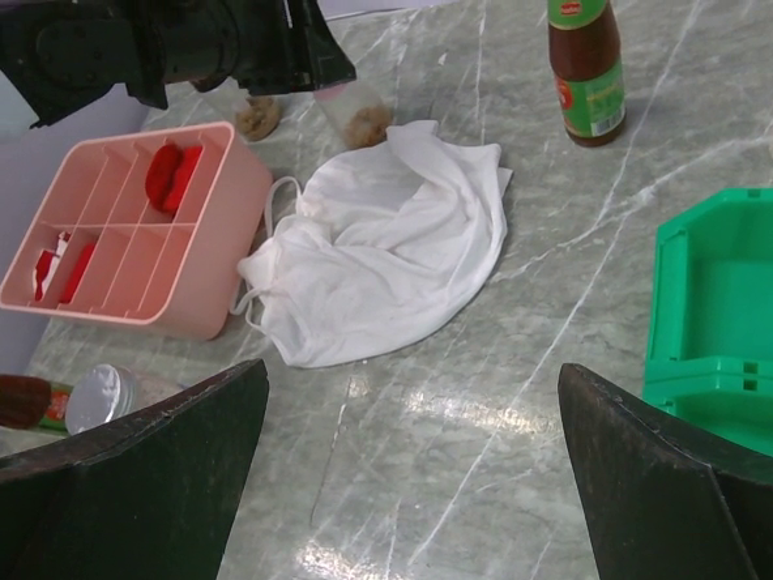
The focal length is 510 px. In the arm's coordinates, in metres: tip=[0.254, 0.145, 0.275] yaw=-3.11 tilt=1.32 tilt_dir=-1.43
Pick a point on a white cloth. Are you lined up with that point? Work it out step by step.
White cloth: at (389, 242)
Where the gripper would land if lowered straight down: (572, 474)
Gap right in the picture ≈ -0.140 m
Gap up in the picture ≈ 0.213 m
Picture right, in the arm's axes = (cos(yaw), sin(yaw)) = (cos(-3.11), sin(-3.11)) = (-1.000, -0.032)
Picture up, in the arm's axes = (-sin(yaw), cos(yaw)) = (0.032, -1.000)
Move = gap right * picture right + gap up * picture up = -0.140 * (-1.000, -0.032) + 0.213 * (0.032, -1.000) = (0.147, -0.209) m
New position = tip + move = (0.254, 0.145) + (0.147, -0.209) = (0.401, -0.064) m
Distance to move = sqrt(0.147^2 + (-0.209)^2) = 0.256 m
Lined up (within 0.02 m)? 0.256 >= 0.02, so no
